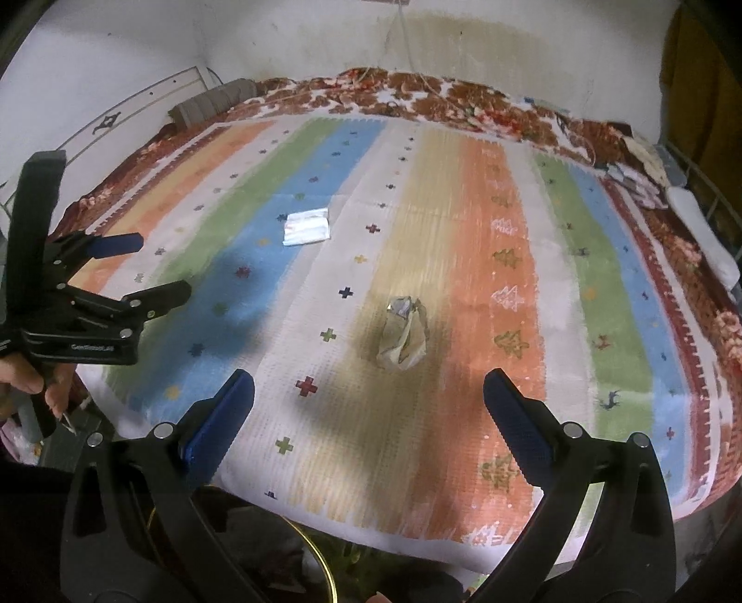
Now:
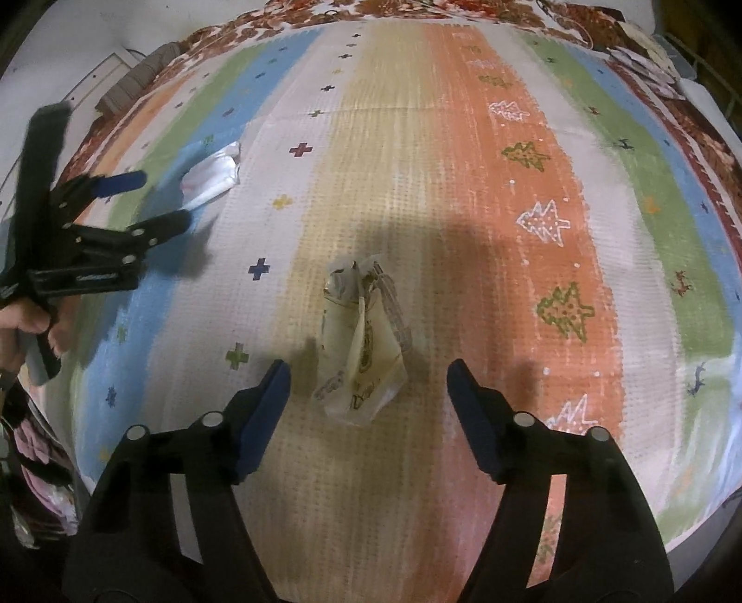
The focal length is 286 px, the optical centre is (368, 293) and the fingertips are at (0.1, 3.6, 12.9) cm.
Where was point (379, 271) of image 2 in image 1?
[419, 303]
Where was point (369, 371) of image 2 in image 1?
[409, 347]
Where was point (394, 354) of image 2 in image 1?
[421, 342]
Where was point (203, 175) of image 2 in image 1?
[303, 224]
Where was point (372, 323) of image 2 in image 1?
[413, 325]
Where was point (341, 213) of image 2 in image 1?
[396, 274]
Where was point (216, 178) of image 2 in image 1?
[316, 230]
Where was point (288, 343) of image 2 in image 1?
[361, 333]
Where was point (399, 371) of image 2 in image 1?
[421, 351]
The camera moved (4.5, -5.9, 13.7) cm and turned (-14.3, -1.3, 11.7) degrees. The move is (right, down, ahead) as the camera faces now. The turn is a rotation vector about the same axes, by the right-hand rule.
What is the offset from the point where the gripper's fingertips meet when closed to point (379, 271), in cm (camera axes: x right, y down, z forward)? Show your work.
Match in image 1: (419, 303)
Lens distortion: small
Corrected for the turn = (419, 303) rotated by (14.3, 1.3, -11.7) degrees = (421, 219)
Shift in y = 219 - 271 = -52 px
Pixels from centre = 219 - 293 = -74 px
Depth = (focal length * move down - pixels from centre * move ahead) / shift = (286 * (-5.9) - (-74) * 13.7) / (-52) = (-1687.4 - (-1013.8)) / (-52) = -673.6 / (-52) = 13.0 cm
Right of the camera = (x - centre x) * depth / focal length = (379 - 368) * 13.0 / 286 = 0.5 cm
Down from the camera = (y - centre y) * depth / focal length = (271 - 293) * 13.0 / 286 = -1.0 cm
Offset = (right, down, depth) - fingertips = (0.5, -1.0, 13.0) - (0.1, 3.6, 12.9) = (0.4, -4.6, 0.1) cm
Is that point where the fingertips would close? no
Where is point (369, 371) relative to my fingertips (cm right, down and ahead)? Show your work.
Match in image 1: (409, 347)
Lens distortion: small
Corrected for the turn = (409, 347) rotated by (14.3, 1.3, -11.7) degrees = (418, 266)
Shift in y = 266 - 371 = -105 px
Pixels from centre = 266 - 293 = -27 px
Depth = (focal length * move down - pixels from centre * move ahead) / shift = (286 * (-5.9) - (-27) * 13.7) / (-105) = (-1687.4 - (-369.9)) / (-105) = -1317.5 / (-105) = 12.5 cm
Right of the camera = (x - centre x) * depth / focal length = (369 - 368) * 12.5 / 286 = 0.0 cm
Down from the camera = (y - centre y) * depth / focal length = (371 - 293) * 12.5 / 286 = 3.4 cm
Offset = (right, down, depth) - fingertips = (0.0, 3.4, 12.5) - (0.1, 3.6, 12.9) = (-0.1, -0.2, -0.4) cm
Is that point where the fingertips would close? yes
